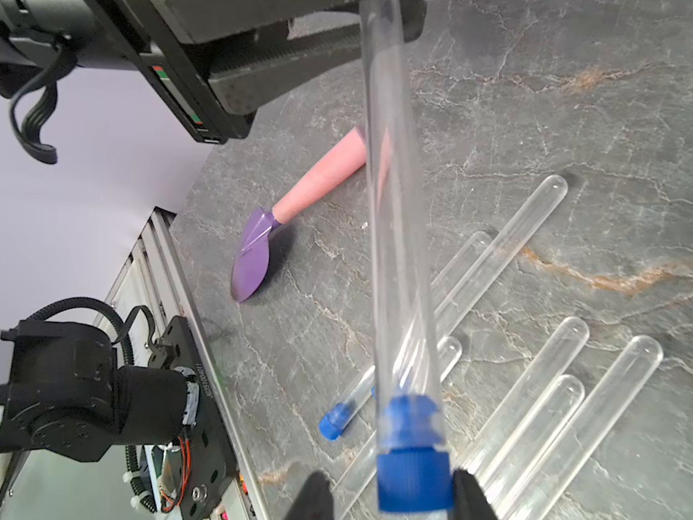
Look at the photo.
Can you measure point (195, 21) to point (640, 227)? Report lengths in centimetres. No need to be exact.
20 cm
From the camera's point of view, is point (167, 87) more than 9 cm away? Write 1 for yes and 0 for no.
1
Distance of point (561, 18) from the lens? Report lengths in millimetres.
258 mm
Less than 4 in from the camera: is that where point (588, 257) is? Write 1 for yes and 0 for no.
0
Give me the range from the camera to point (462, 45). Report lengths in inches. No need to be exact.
12 in
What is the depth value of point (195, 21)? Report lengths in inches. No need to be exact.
5 in
